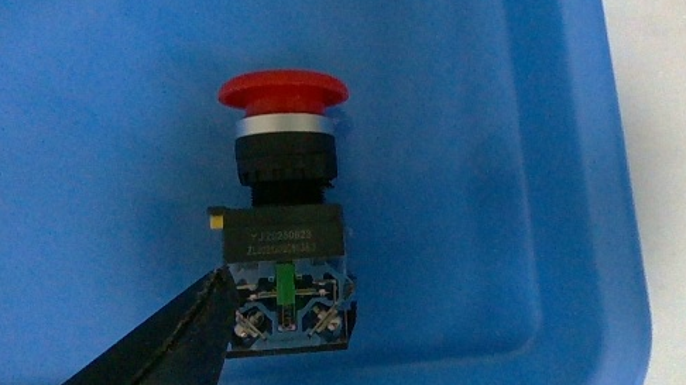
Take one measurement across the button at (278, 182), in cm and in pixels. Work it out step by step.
Real size ≈ 7.5 cm
Edges: (274, 71), (285, 351)
Size in pixels = √((285 − 274)² + (351 − 71)²) = 280 px
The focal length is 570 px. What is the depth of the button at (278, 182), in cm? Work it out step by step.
Depth = focal length × real size / size in pixels = 570 × 7.5 / 280 = 15.3 cm
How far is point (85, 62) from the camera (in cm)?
18.9
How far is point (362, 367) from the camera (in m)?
0.17
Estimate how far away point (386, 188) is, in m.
0.19
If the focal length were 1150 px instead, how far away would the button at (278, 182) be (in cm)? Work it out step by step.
Depth = focal length × real size / size in pixels = 1150 × 7.5 / 280 = 30.8 cm
